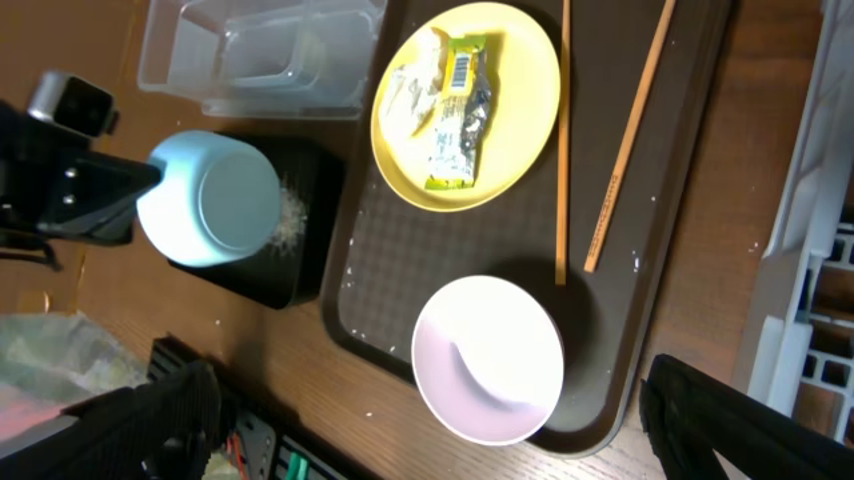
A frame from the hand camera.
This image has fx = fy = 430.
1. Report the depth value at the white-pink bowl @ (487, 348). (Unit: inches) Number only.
13.8
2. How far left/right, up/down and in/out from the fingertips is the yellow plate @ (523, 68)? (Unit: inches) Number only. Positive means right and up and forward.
3.2, 2.0, 12.2
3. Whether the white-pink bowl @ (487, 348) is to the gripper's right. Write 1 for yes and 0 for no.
1
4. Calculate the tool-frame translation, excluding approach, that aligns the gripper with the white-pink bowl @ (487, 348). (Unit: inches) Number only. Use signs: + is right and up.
2.0, -6.1
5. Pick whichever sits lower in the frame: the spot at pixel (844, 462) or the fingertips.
the spot at pixel (844, 462)
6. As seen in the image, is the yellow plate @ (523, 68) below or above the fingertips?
above
